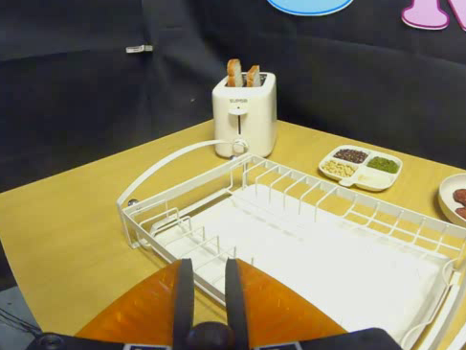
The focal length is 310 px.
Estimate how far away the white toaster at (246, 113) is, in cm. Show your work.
Actual span: about 12.3 cm
Endpoints: (214, 115), (276, 113)
Span in the image = sqrt((276 - 214)^2 + (115 - 113)^2) = 62 px
Depth = focal length * actual span / span in the image = 310 * 12.3 / 62 = 61.5 cm
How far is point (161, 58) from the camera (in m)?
1.054
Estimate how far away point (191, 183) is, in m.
0.444
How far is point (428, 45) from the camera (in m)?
0.561
